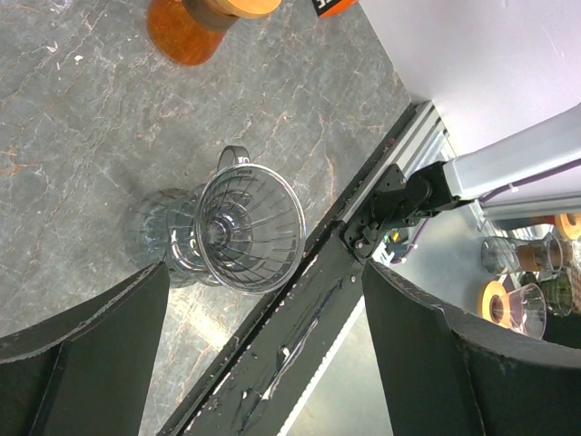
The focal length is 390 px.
<question>Guess how far point (571, 32) is from the lens. [centimeters] Round it. Tell me briefly.</question>
<answer>Roughly 63 centimetres.</answer>
<question>What's the distance from my viewpoint to point (194, 397)? [centimeters] Round it. Tell me briefly.</question>
<answer>Close to 45 centimetres.</answer>
<question>Estimate the camera's range to point (232, 190). [centimeters] Round it. Answer in a sentence.</question>
<answer>It's roughly 34 centimetres from the lens.</answer>
